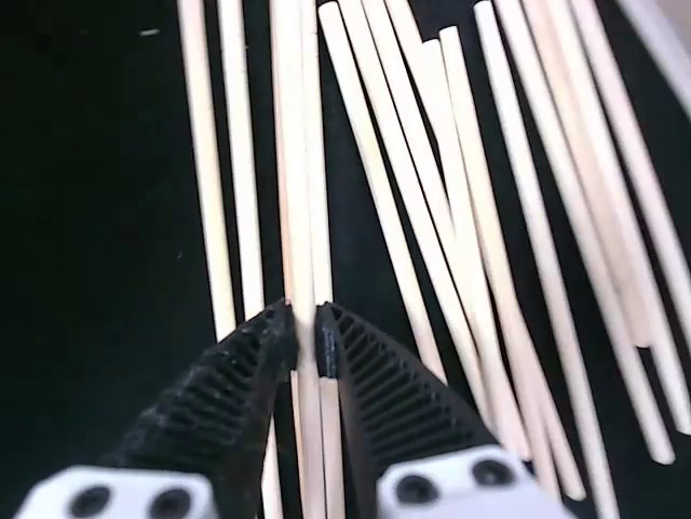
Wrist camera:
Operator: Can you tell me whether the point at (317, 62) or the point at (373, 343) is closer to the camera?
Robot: The point at (373, 343) sits closer.
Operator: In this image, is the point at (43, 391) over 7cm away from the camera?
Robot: yep
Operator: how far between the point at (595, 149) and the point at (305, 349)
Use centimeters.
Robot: approx 10.4cm
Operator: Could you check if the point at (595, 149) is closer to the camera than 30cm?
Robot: yep
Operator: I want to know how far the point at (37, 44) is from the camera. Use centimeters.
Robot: Its depth is about 13.0cm.
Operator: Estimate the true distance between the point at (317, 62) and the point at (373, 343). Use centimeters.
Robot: 7.7cm
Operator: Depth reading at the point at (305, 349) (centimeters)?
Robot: 13.3cm or so.
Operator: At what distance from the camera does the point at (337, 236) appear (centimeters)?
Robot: The point at (337, 236) sits about 14.5cm away.
